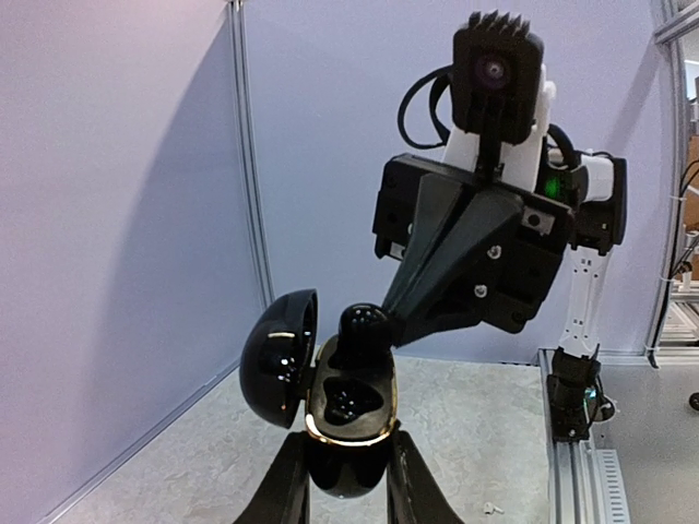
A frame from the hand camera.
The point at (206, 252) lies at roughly 83 centimeters from the camera.
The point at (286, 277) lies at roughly 102 centimeters from the camera.
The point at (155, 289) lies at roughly 68 centimeters from the camera.
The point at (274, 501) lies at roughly 6 centimeters from the camera.
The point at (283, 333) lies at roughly 10 centimeters from the camera.
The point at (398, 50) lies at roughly 73 centimeters from the camera.
